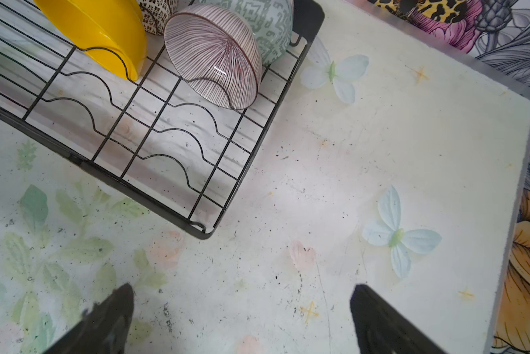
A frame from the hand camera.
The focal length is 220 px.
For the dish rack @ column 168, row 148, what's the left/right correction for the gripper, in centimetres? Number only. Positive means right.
-9.3
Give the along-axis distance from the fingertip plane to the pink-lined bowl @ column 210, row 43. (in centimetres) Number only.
23.9
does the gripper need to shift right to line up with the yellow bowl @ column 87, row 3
No
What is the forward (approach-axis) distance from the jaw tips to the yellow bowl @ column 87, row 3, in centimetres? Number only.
17.1
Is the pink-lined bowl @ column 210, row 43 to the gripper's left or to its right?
left
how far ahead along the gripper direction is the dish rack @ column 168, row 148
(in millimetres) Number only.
210
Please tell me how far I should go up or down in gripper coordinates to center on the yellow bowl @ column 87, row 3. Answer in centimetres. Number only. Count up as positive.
12.2
